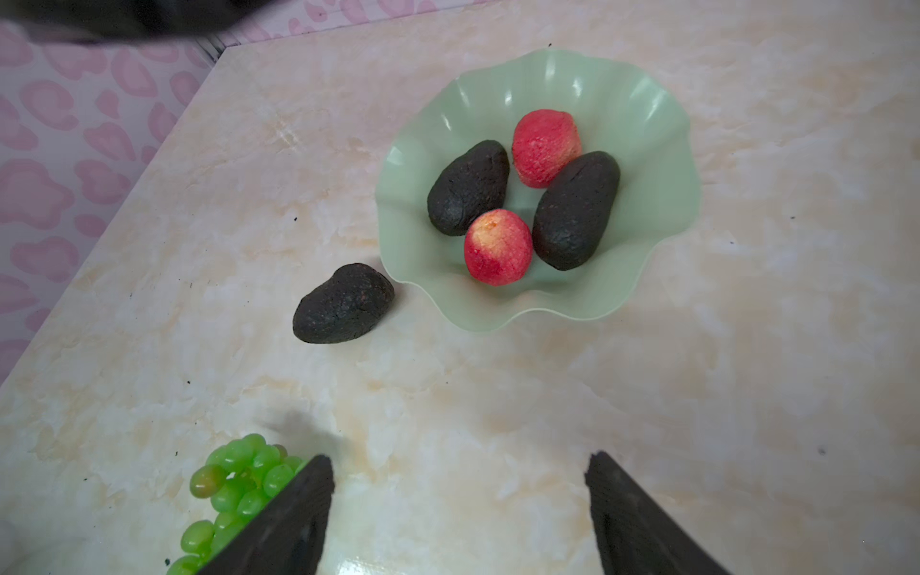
The red apple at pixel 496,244 or the pale green fruit bowl at pixel 630,118: which is closer to the fingertips of the gripper?
the red apple
From the dark avocado at pixel 471,186 to the red apple at pixel 496,244: what is the 3D move in camera-relative left/right, up/down and forward/back?
0.017 meters right / 0.046 meters down / 0.025 meters back
